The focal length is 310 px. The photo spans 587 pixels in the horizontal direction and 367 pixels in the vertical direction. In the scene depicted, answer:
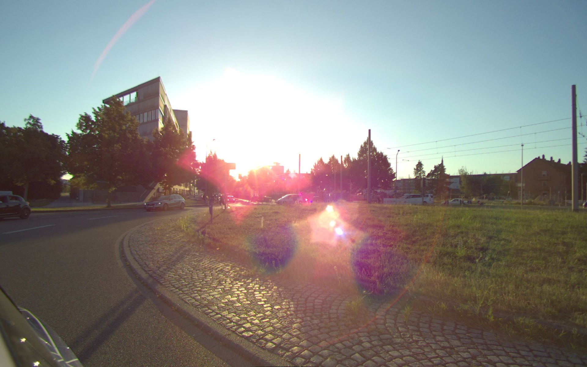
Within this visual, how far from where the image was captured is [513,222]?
1055cm

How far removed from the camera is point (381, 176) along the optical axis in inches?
2717

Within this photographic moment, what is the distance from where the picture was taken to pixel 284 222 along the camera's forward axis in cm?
1132

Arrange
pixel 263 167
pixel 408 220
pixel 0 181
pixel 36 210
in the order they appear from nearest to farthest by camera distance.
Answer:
pixel 408 220 < pixel 36 210 < pixel 0 181 < pixel 263 167

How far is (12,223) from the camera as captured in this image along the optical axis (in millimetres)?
15777

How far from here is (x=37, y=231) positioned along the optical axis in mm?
11921

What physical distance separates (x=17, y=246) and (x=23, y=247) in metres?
0.16

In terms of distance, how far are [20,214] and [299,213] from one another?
1664cm

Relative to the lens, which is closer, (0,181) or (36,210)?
(36,210)

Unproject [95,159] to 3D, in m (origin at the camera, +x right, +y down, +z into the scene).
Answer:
(-21.61, -2.52, 34.05)

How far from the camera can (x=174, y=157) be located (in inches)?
1736

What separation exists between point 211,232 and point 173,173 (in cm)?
3485

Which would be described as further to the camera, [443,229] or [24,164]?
[24,164]

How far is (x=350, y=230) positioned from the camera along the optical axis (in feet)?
31.3

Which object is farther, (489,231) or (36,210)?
(36,210)

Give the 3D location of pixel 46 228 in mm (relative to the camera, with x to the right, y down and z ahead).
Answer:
(-10315, 1903, 12996)

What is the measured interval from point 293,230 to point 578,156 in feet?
72.6

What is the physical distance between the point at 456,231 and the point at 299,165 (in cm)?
4603

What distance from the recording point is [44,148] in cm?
2974

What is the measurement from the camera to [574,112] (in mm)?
20509

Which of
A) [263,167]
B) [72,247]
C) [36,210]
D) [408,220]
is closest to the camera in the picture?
[72,247]

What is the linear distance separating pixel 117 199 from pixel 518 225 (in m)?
64.4

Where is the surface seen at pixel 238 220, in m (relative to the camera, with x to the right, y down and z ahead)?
(-2.21, 1.59, 13.32)
